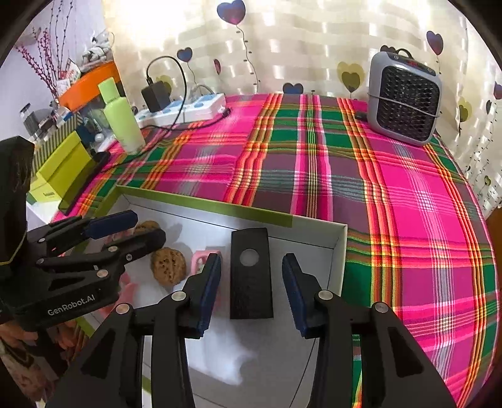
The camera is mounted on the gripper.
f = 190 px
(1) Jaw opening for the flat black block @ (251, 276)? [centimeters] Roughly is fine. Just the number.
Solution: 3
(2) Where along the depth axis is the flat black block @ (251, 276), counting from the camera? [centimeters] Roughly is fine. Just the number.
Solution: 12
